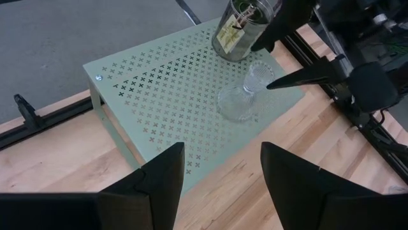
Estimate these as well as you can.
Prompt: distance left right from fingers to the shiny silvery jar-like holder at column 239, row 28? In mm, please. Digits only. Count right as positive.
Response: 40

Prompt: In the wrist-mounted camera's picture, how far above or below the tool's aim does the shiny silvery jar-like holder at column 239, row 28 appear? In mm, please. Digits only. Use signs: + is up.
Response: 74

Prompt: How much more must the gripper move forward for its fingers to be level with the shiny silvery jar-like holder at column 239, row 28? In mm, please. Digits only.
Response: 243

